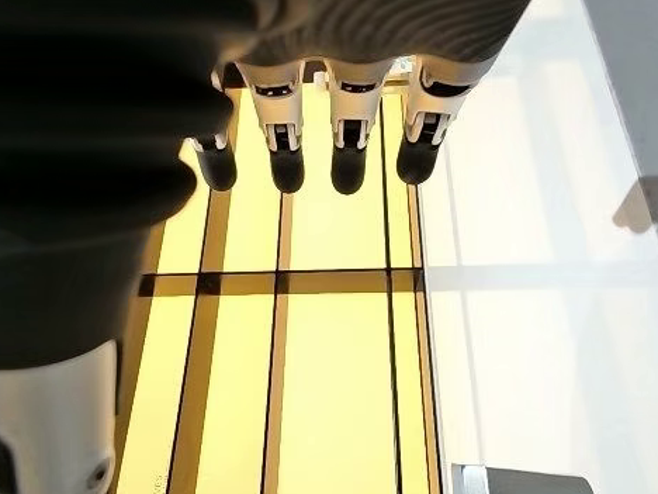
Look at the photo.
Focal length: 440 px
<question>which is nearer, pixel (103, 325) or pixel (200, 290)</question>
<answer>pixel (103, 325)</answer>
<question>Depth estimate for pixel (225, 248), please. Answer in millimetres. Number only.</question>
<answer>828</answer>
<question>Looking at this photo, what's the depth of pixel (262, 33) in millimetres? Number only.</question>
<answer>65</answer>
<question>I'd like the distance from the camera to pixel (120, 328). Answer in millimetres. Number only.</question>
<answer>72</answer>
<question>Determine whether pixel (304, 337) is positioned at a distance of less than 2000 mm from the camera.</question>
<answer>Yes.</answer>
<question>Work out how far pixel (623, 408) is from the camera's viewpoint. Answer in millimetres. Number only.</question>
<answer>176</answer>
